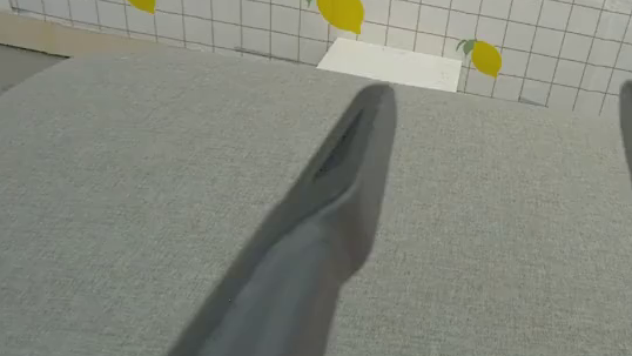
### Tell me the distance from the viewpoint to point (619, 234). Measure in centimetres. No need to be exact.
It's roughly 32 cm from the lens.

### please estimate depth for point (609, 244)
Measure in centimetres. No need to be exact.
Depth: 31 cm.

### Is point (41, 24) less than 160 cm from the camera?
Yep.

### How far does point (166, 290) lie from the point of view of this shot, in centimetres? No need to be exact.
It's 30 cm away.

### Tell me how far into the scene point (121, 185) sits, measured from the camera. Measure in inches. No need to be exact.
It's 14 in away.

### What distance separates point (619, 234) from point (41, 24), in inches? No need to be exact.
44 in or so.

